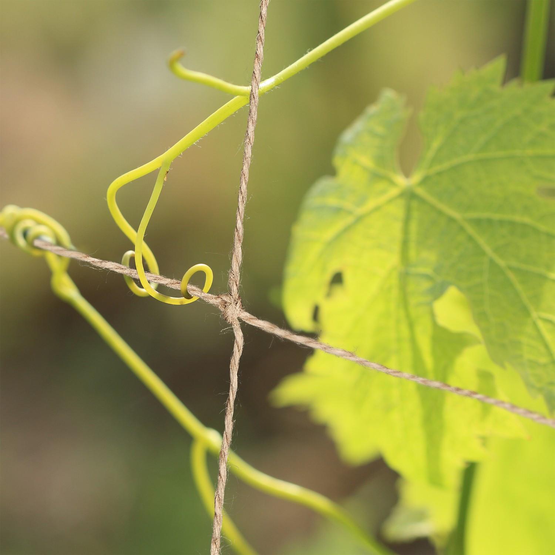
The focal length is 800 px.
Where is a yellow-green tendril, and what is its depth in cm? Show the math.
Location: (204, 76)
Endpoints: (167, 60), (248, 95)
Apparent span = √((248 - 167)² + (95 - 60)²) = 88 px
Physical span ≈ 1.8 cm
Distance = focal length · physical span / apparent span = 800 · 1.8 / 88 = 16.4 cm
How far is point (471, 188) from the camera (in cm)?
22.6
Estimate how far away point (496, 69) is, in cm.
22.5
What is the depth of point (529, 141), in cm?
21.9
